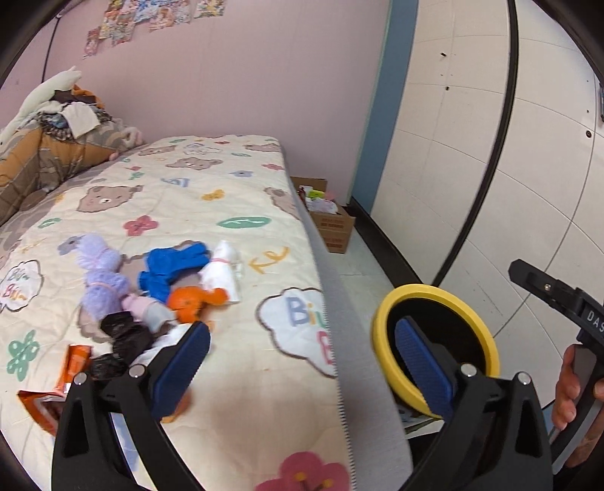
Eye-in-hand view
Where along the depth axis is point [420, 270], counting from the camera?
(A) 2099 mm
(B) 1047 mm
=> B
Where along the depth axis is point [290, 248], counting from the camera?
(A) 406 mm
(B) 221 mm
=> A
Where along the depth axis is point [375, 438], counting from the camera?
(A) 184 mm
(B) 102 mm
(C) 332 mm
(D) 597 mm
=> A
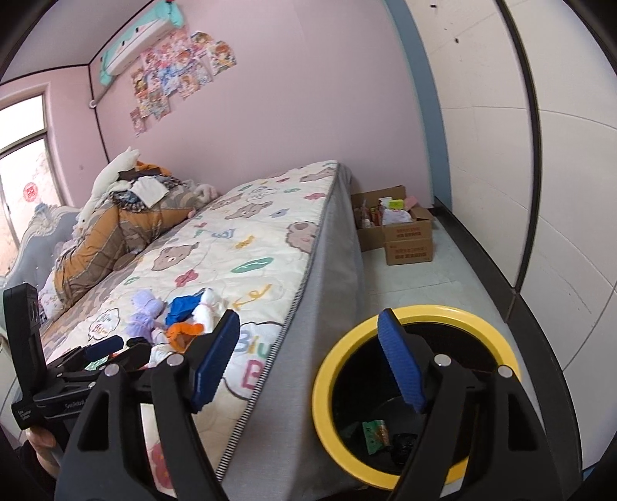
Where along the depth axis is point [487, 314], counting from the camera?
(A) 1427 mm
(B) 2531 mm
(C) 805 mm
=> C
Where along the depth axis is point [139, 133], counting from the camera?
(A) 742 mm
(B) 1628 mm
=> B
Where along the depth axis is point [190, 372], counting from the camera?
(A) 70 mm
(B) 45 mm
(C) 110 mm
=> A
